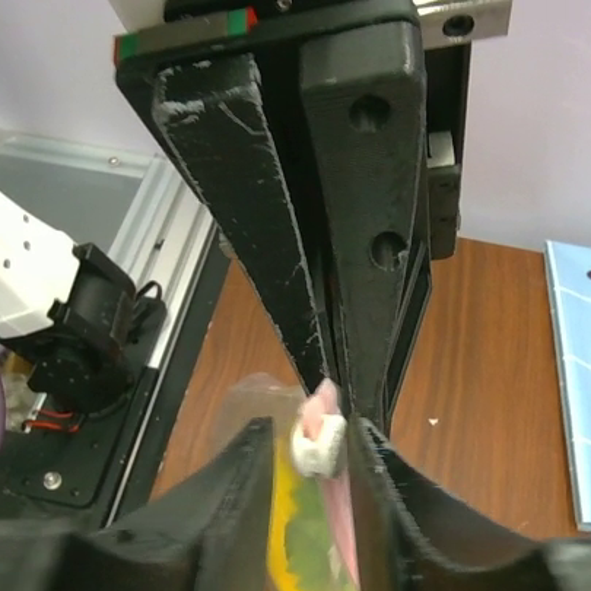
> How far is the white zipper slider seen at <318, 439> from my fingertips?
8 mm
